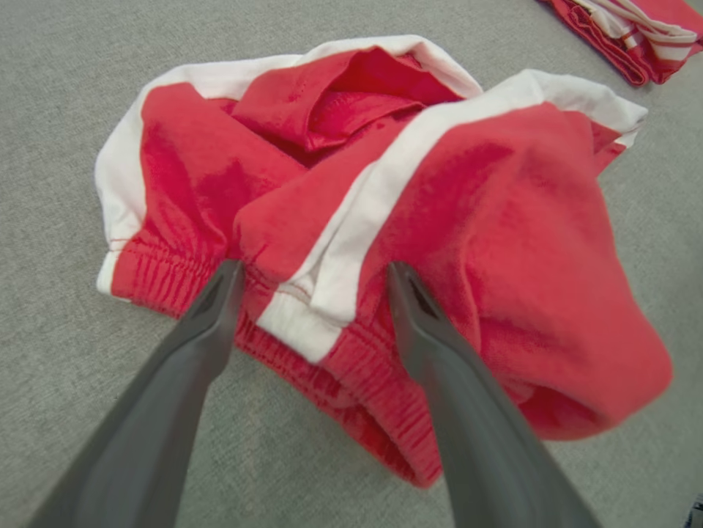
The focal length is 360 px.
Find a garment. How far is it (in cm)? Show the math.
Position in the image: (332, 162)
Edges: (101, 290), (612, 240)
Apparent size = √((612 - 101)² + (290 - 240)²) = 513 px
True size ≈ 15.5 cm
Depth = focal length × true size / apparent size = 360 × 15.5 / 513 = 10.9 cm
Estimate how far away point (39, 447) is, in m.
0.11
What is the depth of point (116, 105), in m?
0.17
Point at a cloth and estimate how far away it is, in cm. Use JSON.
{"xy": [647, 34], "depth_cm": 25.6}
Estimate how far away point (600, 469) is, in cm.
14.5
